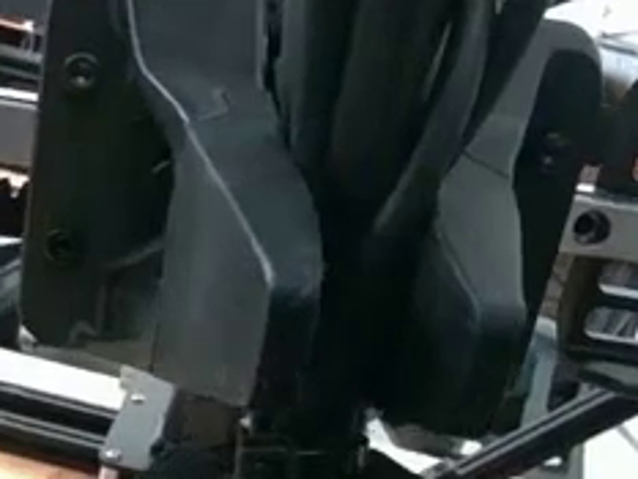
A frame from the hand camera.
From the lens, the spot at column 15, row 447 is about 569 millimeters away.
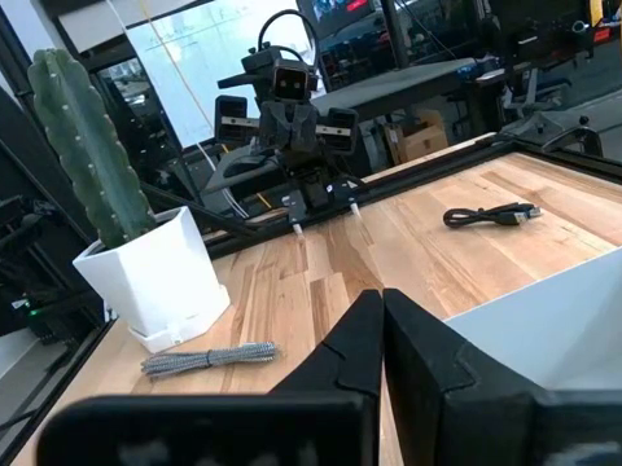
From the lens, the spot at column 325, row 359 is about 67 millimeters away.
